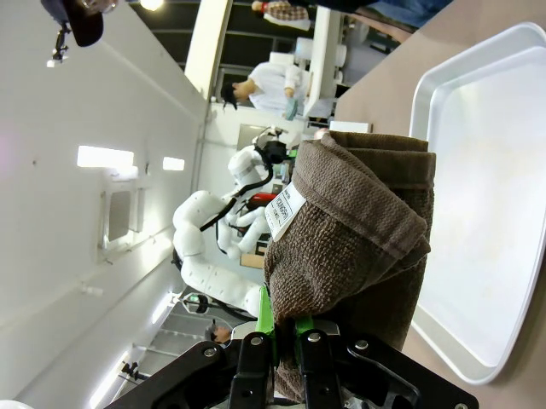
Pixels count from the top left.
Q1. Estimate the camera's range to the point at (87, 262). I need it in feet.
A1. 8.1 ft

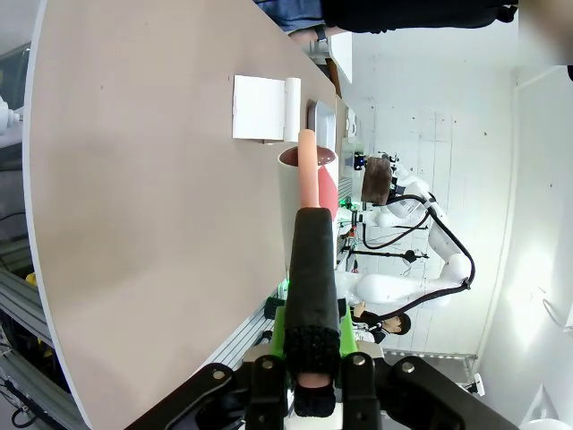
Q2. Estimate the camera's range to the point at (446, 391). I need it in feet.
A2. 0.3 ft

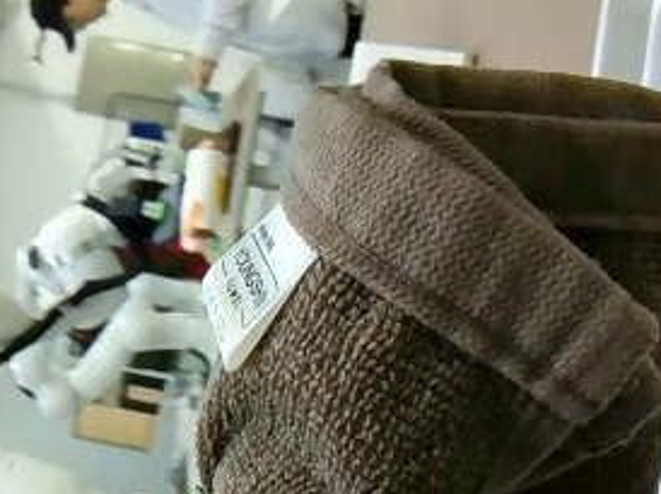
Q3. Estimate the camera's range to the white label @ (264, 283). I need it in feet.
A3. 0.4 ft

